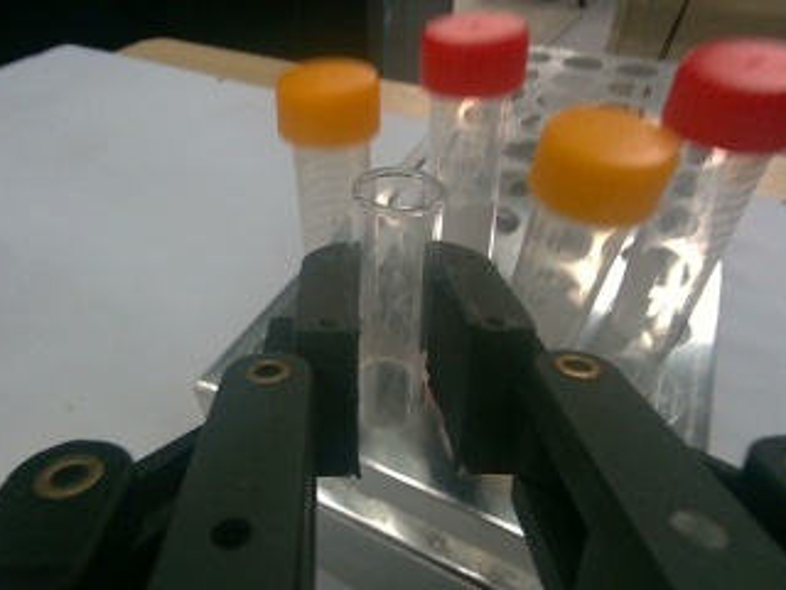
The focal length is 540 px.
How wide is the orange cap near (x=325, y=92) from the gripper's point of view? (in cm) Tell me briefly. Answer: 2.0 cm wide.
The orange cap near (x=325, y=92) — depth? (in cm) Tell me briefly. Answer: Depth: 10.0 cm.
